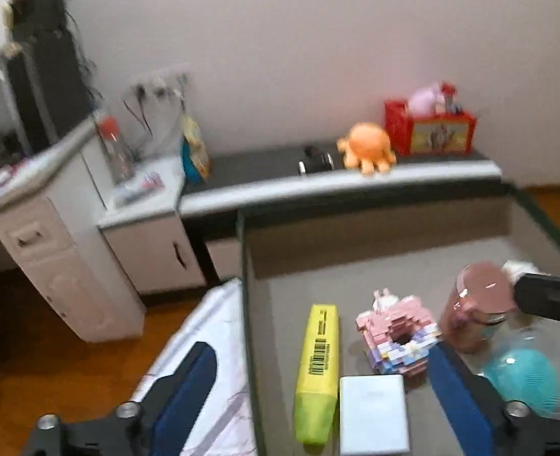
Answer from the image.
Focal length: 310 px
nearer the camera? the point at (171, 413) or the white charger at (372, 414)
The point at (171, 413).
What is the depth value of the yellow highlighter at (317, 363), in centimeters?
Approx. 18.4 cm.
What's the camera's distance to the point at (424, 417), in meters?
Approx. 0.154 m.
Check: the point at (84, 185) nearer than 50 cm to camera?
No.
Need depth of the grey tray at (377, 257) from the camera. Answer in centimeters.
Approx. 26.9 cm.
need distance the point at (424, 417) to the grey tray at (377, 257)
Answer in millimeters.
Approx. 148 mm.
